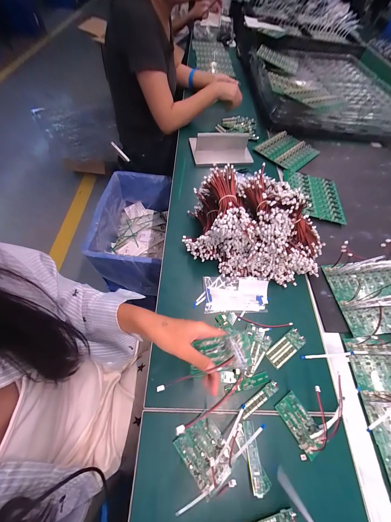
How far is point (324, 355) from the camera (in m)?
0.387
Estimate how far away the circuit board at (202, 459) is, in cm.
31.4
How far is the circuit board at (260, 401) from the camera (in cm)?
35.6
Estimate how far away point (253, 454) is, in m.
0.316
